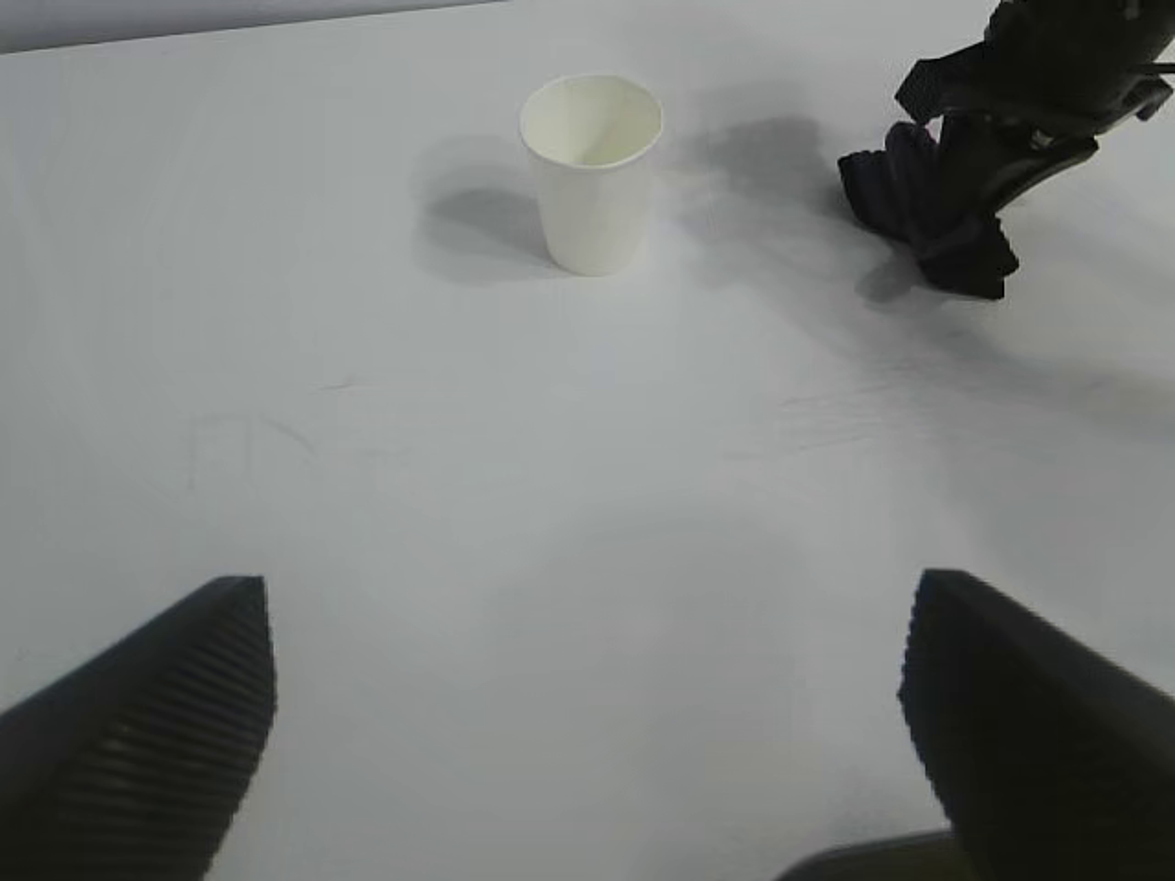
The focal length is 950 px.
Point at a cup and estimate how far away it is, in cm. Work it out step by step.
Pixel: (593, 127)
Opposite edges: (591, 76), (591, 274)
Span in the image = 274 - 76 = 198 px
Physical span ≈ 9.9 cm
Depth = focal length * physical span / span in the image = 950 * 9.9 / 198 = 47.5 cm
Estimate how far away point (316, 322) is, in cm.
49.0
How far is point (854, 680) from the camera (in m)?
0.370
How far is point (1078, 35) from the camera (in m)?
0.385
